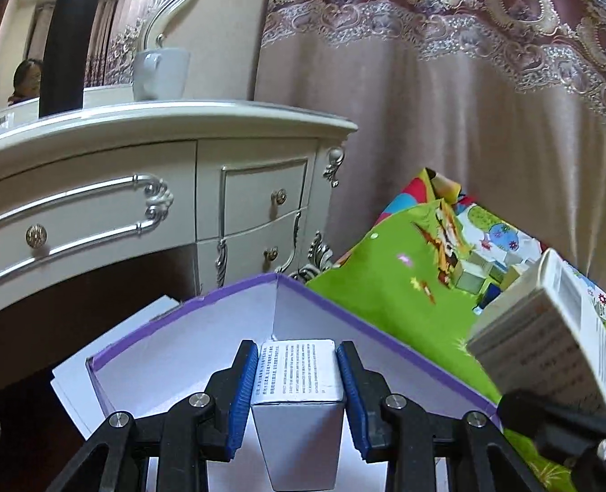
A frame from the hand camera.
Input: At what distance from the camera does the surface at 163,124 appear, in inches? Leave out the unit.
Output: 10
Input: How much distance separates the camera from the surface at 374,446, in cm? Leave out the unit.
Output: 6
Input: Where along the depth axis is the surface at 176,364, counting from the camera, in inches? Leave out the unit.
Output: 10
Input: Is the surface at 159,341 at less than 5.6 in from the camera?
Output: No
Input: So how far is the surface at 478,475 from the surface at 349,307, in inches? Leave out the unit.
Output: 10
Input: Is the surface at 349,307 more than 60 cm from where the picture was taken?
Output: No
